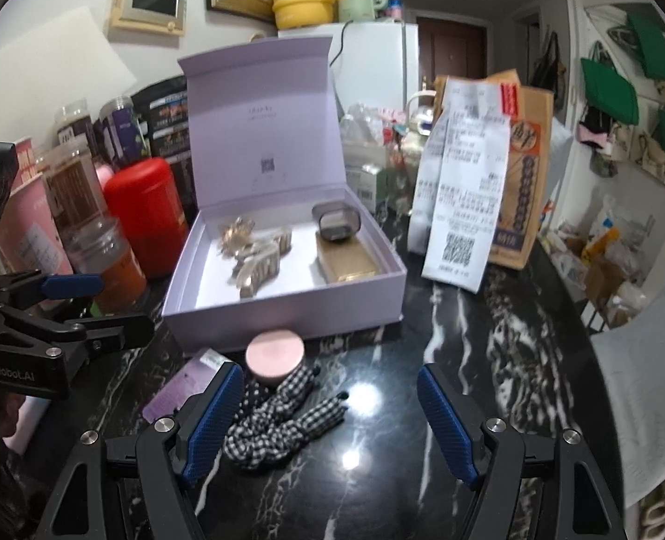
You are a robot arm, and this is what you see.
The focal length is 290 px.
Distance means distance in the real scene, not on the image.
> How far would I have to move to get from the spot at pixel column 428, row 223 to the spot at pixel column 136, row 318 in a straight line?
305 millimetres
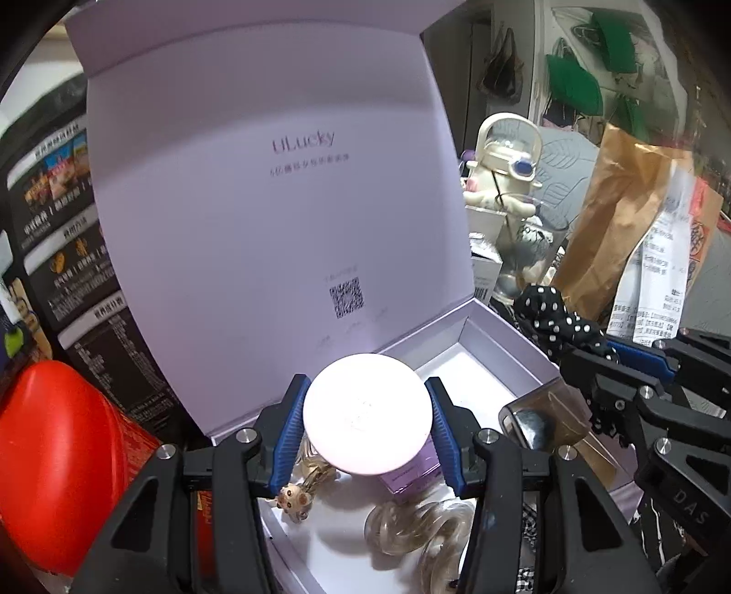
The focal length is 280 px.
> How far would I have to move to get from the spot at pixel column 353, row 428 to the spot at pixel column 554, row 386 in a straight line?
126 millimetres
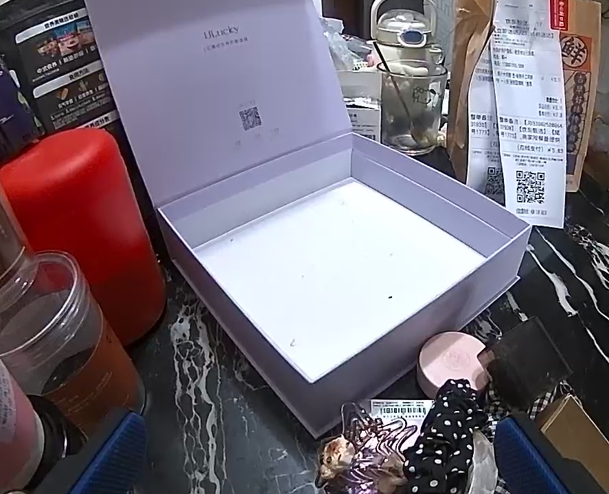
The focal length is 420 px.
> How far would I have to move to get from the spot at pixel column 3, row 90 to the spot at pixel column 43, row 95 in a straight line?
58 millimetres
